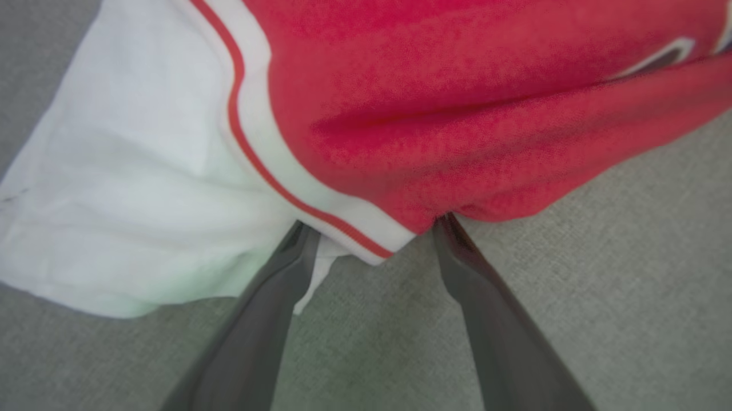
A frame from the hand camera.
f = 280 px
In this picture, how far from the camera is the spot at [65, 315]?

Roughly 8.5 cm

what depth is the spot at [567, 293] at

Roughly 9.1 cm

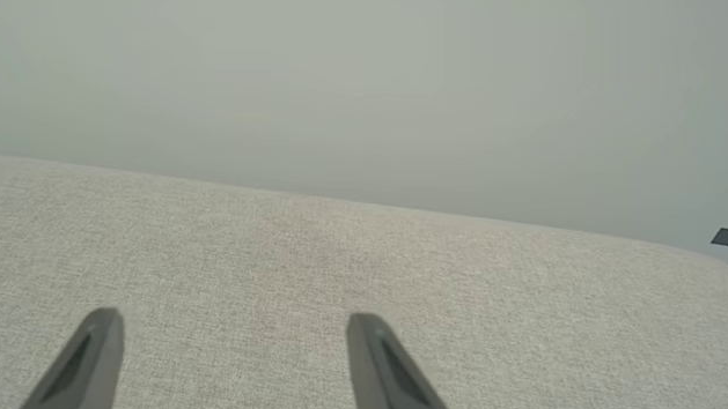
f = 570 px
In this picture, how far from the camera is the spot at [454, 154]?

Roughly 64.7 cm

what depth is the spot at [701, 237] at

Roughly 69.6 cm

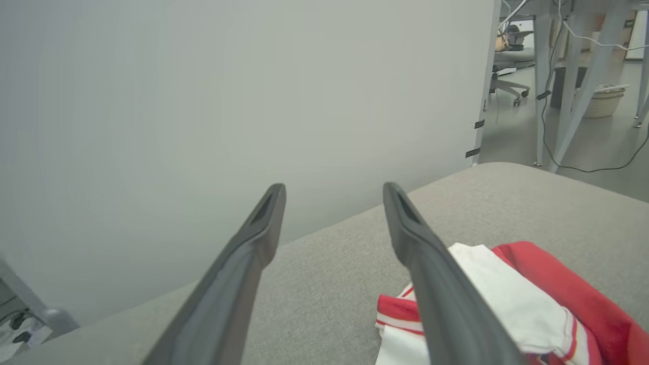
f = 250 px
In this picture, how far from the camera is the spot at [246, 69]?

Roughly 45.2 cm

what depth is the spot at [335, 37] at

Roughly 48.8 cm

